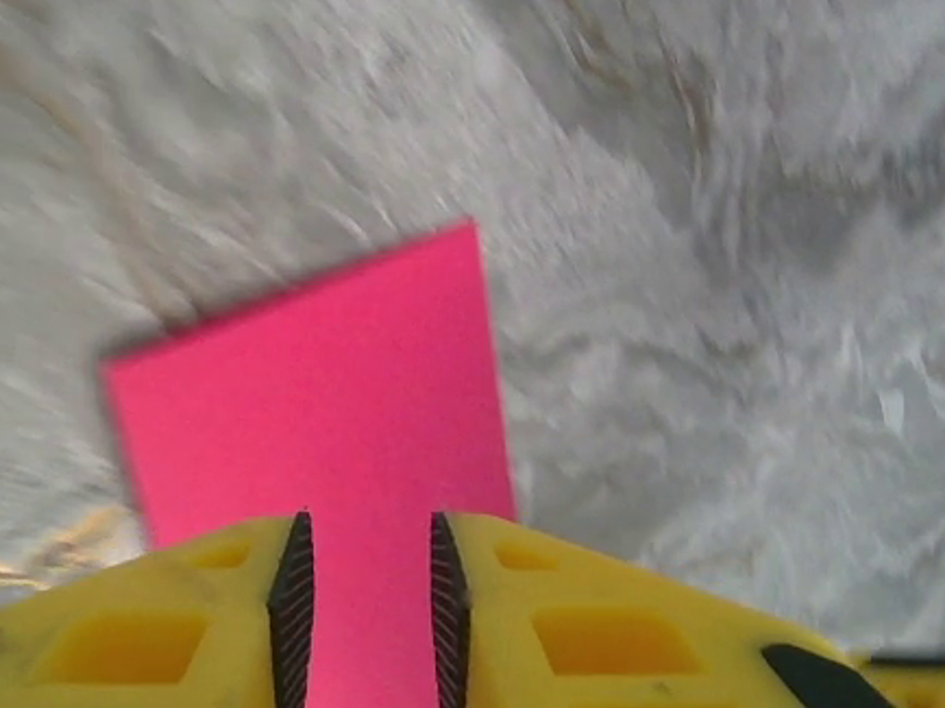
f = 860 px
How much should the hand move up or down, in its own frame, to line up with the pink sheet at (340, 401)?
down by 3.6 centimetres

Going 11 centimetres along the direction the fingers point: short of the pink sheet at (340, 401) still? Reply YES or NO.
NO

